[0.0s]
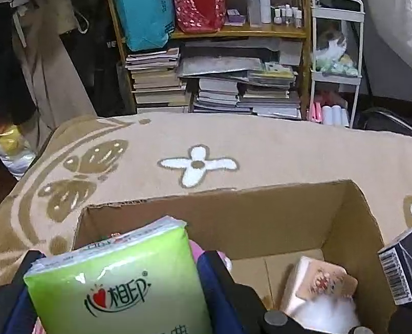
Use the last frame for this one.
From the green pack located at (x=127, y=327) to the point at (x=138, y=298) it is 0.010 m.
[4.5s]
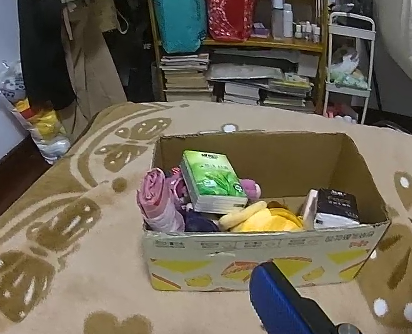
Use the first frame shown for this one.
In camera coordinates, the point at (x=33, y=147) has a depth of 1.084 m.
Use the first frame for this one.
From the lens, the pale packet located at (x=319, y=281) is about 0.251 m away.
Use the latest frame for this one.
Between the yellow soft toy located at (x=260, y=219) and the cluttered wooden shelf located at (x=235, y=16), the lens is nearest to the yellow soft toy.
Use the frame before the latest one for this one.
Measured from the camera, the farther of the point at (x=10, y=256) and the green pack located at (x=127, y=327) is the point at (x=10, y=256).
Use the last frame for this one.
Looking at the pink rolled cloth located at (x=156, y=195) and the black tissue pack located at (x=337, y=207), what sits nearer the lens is the pink rolled cloth.
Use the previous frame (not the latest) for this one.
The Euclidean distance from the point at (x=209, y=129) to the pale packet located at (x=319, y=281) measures 0.359 m.
